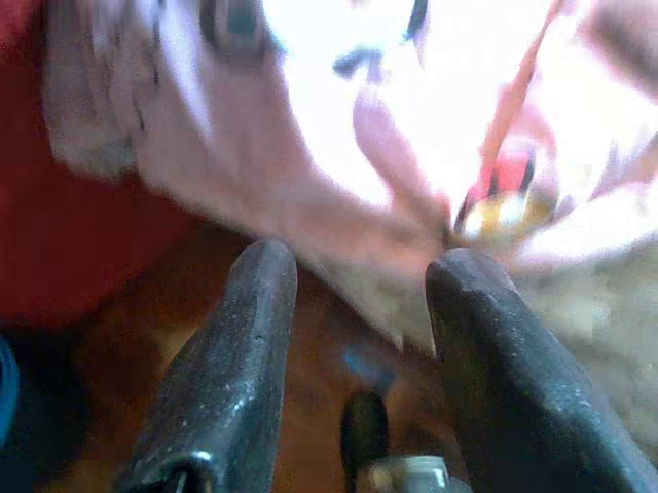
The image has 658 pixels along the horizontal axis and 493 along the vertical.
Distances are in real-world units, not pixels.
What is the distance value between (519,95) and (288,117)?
133mm

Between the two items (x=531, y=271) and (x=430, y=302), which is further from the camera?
(x=531, y=271)

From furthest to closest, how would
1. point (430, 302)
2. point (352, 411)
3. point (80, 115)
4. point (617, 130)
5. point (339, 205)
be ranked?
point (352, 411), point (80, 115), point (339, 205), point (617, 130), point (430, 302)

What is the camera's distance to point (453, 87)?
9.33 inches

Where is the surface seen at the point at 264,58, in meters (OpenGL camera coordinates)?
(-0.039, 0.112, -0.242)

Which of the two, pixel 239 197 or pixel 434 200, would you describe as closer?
pixel 434 200

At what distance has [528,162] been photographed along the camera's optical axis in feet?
0.698

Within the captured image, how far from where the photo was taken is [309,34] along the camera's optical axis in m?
0.230

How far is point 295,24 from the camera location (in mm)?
233

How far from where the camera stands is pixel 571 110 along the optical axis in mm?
216

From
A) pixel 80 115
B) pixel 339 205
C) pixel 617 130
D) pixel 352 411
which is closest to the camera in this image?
pixel 617 130

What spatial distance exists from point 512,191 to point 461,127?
0.046 m

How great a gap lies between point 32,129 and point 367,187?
32.1 centimetres

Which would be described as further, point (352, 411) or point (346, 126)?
point (352, 411)

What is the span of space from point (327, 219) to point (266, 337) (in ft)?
0.709

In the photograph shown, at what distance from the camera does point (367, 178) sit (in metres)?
0.242

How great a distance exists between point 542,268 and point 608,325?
98 millimetres

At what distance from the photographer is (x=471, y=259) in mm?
89

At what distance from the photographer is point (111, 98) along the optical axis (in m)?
0.338

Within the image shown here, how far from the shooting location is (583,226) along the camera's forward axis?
0.220 meters

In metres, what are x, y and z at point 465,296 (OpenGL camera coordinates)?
(0.025, -0.009, -0.077)

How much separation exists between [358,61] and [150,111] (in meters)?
0.169

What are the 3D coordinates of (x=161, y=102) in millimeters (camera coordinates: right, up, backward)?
(-122, 105, -295)
